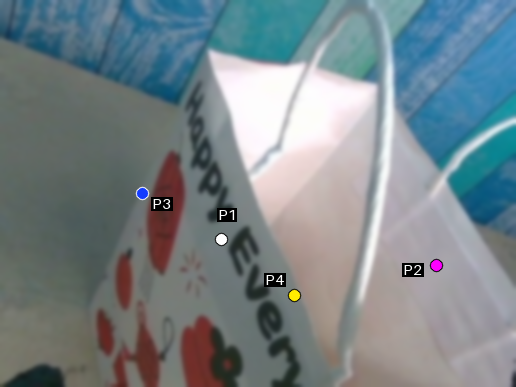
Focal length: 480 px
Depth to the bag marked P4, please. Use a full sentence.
The distance between the camera and the bag marked P4 comes out to 14.9 cm.
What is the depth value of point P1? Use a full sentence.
The range from the camera to point P1 is 18.2 cm.
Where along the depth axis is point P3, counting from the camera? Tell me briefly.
Measured from the camera, point P3 is 27.4 cm away.
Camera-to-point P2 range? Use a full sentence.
From where the picture was taken, point P2 is about 24.3 cm away.
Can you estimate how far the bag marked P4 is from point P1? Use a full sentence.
The direct distance between point P1 and the bag marked P4 works out to 4.4 cm.
